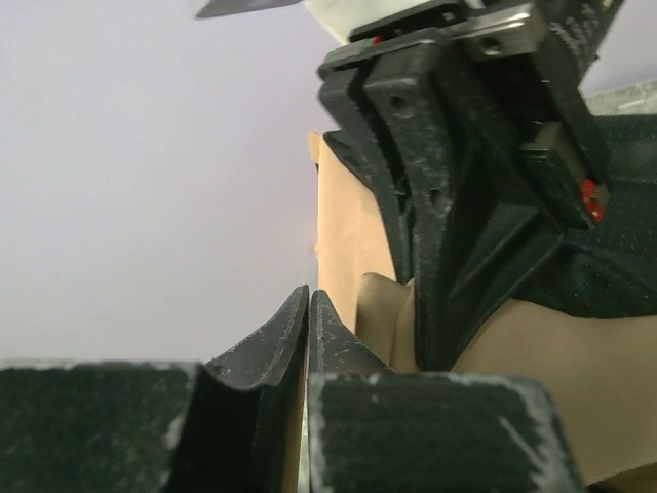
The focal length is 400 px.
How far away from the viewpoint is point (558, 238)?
0.508 feet

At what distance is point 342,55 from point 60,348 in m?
0.595

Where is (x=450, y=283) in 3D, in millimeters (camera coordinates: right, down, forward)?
(45, 13, 148)

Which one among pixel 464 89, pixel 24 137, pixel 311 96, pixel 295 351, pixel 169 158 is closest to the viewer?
pixel 295 351

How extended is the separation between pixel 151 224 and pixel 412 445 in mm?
646

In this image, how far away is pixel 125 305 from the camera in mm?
596

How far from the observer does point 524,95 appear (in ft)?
0.398

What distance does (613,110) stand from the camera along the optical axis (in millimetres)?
605

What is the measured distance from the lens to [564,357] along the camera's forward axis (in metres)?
0.168

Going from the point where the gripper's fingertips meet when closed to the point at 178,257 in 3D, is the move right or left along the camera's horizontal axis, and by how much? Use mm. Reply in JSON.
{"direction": "left", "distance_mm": 230}

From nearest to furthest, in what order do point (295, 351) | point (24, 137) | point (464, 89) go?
point (295, 351), point (464, 89), point (24, 137)

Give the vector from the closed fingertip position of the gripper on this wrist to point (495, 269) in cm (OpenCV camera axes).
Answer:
(7.2, -1.0, 0.7)

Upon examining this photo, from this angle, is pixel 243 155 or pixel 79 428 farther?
pixel 243 155

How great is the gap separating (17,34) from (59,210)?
0.738ft

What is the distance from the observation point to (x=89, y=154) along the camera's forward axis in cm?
56.2

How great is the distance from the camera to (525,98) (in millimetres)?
122

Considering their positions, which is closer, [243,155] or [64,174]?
[64,174]

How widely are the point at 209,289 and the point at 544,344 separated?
57.3 centimetres

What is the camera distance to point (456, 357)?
0.162 meters

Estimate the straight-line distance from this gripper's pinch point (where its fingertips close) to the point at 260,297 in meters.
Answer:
0.581

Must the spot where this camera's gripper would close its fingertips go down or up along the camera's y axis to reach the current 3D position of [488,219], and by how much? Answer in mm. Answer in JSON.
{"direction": "up", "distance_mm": 29}

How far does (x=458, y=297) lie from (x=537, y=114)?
0.068 meters

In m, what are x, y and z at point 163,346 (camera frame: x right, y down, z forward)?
(-0.257, 0.153, 0.628)

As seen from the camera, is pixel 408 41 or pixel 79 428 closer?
pixel 79 428

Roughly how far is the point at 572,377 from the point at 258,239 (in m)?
0.593

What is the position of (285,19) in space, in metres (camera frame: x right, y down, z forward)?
(-0.075, -0.417, 0.722)

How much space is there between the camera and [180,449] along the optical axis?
0.102 feet
